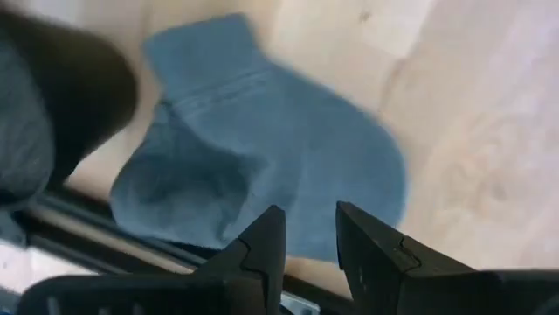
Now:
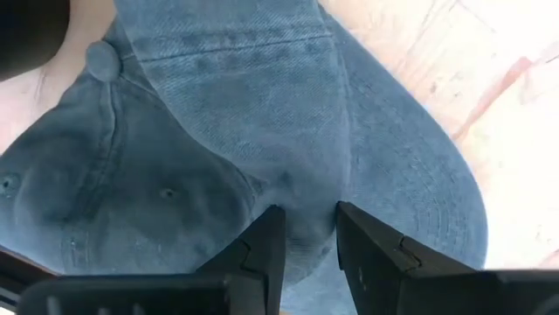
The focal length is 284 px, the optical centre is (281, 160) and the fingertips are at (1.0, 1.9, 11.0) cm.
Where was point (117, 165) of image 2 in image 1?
[176, 171]
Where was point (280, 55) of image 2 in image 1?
[244, 89]
